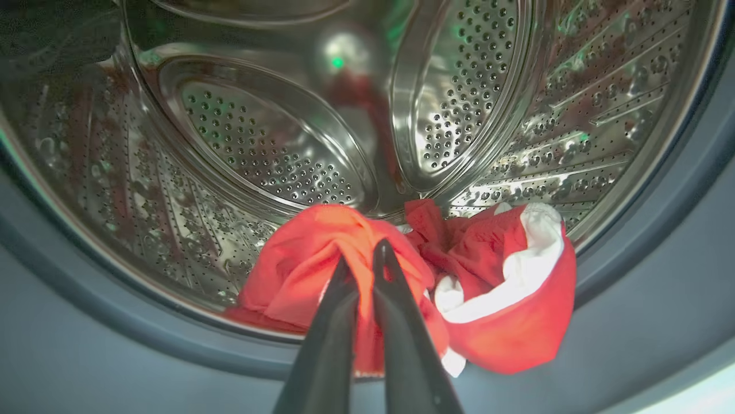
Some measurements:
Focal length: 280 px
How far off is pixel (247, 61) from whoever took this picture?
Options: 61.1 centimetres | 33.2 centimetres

33.2 centimetres

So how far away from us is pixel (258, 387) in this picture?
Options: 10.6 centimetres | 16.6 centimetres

16.6 centimetres

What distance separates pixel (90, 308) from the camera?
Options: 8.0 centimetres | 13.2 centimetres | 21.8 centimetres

13.2 centimetres

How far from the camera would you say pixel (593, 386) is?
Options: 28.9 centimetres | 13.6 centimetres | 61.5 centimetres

13.6 centimetres

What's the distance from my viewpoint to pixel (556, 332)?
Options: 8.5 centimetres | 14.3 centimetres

14.3 centimetres

